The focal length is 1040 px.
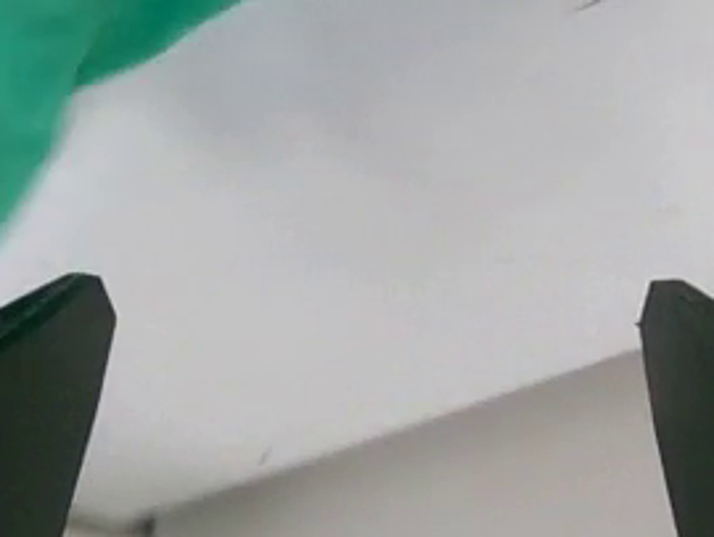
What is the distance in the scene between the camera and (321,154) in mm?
285

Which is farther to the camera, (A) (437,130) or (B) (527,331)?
(B) (527,331)

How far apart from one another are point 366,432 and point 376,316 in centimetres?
14.1

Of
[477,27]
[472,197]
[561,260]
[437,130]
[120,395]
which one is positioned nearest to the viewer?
[477,27]

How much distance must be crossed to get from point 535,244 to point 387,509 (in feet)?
0.676

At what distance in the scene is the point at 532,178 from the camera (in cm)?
31.3

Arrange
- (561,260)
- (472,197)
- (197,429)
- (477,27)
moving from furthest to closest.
(197,429) > (561,260) > (472,197) > (477,27)

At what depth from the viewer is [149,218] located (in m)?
0.302

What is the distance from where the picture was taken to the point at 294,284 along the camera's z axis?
0.354 m

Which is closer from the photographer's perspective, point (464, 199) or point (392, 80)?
point (392, 80)

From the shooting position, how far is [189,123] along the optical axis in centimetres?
26.4

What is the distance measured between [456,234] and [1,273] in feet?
0.462

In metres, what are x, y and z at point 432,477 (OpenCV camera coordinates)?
(0.037, 0.099, 0.506)

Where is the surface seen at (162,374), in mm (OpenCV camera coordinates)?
(-74, 40, 407)

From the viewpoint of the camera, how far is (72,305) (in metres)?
0.139

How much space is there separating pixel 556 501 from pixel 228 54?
0.992 feet

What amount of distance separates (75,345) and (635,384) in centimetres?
36.9

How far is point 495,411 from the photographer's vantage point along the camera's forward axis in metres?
0.500

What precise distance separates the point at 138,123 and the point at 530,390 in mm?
287

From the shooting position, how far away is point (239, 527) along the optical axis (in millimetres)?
551

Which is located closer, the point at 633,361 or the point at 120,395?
the point at 120,395

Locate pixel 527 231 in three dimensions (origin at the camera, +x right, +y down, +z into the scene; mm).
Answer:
(57, -13, 345)

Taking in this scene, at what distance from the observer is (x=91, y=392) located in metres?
0.150
